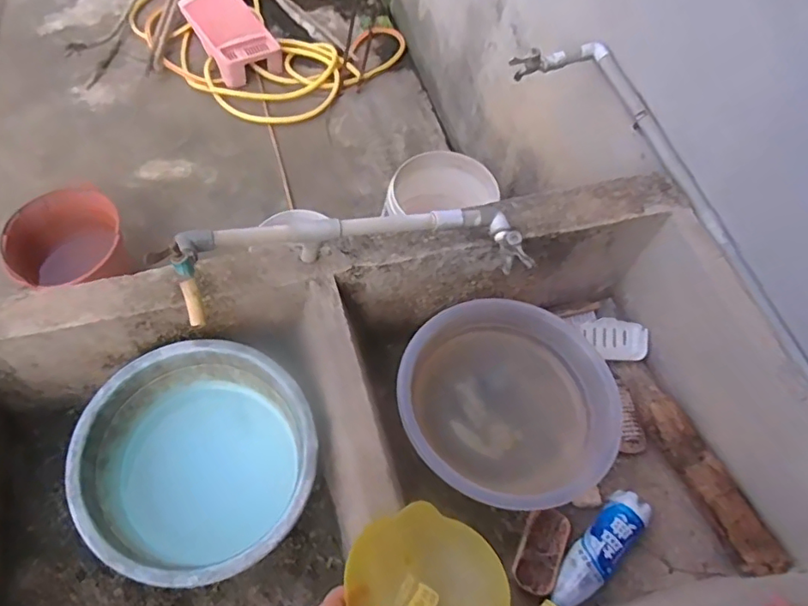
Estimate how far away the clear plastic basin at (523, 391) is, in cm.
94.2
